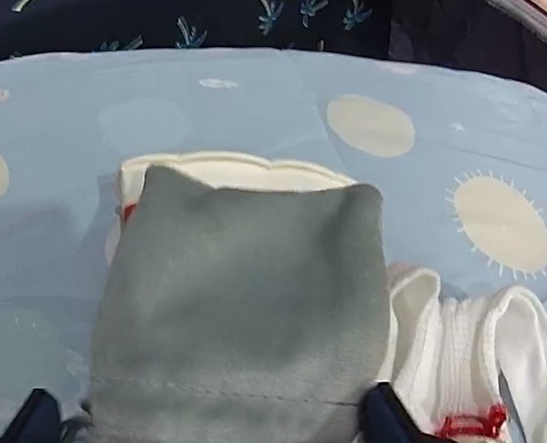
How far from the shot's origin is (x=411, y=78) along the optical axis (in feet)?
1.002

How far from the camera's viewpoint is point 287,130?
242 mm

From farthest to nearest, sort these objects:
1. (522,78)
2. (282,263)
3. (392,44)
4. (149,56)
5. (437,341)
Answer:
(392,44) > (522,78) > (149,56) > (437,341) > (282,263)

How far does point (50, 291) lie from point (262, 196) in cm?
8.1

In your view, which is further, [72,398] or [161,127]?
[161,127]

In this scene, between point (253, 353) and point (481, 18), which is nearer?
point (253, 353)

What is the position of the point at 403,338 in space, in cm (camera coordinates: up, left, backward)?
(-3.4, -3.9, -14.5)

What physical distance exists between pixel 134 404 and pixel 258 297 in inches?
1.57

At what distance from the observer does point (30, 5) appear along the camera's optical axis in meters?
0.343

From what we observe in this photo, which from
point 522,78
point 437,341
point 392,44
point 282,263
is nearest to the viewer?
point 282,263

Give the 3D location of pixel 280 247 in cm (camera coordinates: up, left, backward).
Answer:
(-0.7, -0.2, -13.5)

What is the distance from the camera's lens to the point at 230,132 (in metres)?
0.233

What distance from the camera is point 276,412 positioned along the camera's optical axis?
0.104 m

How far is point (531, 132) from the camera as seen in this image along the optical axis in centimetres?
30.6

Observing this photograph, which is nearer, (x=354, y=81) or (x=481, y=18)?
(x=354, y=81)

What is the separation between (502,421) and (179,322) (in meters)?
0.103

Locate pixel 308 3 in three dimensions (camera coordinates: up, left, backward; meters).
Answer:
(0.258, -0.046, -0.562)

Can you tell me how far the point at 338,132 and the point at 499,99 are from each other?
0.498 feet

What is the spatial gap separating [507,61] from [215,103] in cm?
49.3

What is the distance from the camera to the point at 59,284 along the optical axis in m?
0.164

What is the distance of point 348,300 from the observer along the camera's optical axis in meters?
0.125

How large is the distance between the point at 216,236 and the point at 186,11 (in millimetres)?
372

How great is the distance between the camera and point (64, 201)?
0.188 meters
